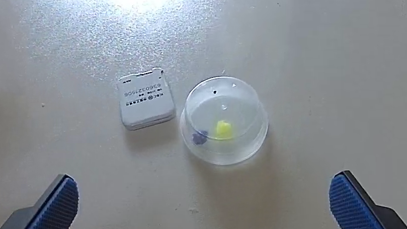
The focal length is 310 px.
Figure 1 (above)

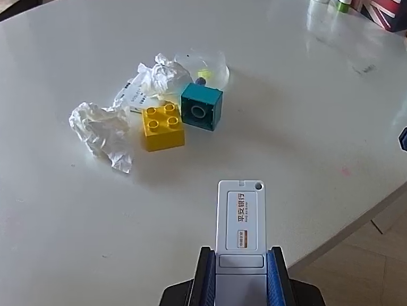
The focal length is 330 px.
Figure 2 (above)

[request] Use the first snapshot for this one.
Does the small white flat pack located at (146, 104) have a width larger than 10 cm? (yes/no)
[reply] no
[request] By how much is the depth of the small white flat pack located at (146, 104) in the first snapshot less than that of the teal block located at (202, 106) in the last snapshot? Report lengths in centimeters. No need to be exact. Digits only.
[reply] 4
